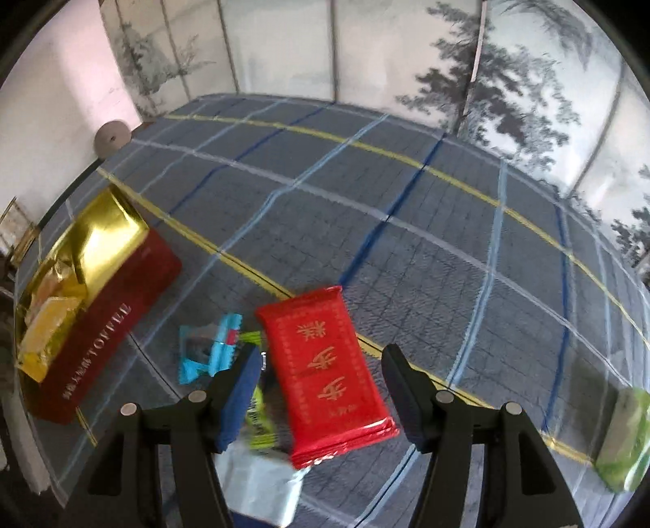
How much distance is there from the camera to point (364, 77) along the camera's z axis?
655 millimetres

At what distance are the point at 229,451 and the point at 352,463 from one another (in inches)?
2.84

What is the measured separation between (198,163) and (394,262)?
28.6 centimetres

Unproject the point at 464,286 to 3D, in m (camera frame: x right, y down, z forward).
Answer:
(0.115, 0.004, 0.176)

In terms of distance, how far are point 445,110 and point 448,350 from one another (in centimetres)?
79.4

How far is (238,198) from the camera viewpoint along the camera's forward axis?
9.36 inches

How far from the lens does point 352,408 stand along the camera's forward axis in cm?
12.4

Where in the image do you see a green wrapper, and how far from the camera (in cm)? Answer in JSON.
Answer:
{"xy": [259, 418], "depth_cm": 12.2}

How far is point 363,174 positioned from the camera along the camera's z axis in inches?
9.78

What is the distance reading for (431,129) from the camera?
0.314 meters

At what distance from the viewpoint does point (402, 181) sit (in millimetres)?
241

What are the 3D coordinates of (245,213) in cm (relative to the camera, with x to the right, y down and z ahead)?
(-7.1, -6.4, 22.6)

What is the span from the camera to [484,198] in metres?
0.229

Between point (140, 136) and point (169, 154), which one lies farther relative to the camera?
point (140, 136)

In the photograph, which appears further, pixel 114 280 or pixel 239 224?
pixel 239 224

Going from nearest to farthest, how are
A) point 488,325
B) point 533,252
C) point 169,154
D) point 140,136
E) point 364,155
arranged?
point 488,325
point 533,252
point 364,155
point 169,154
point 140,136

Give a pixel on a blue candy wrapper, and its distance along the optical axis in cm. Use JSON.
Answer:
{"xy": [211, 349], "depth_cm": 13.6}

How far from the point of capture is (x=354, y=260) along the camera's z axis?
192mm

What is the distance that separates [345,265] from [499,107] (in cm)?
77.4
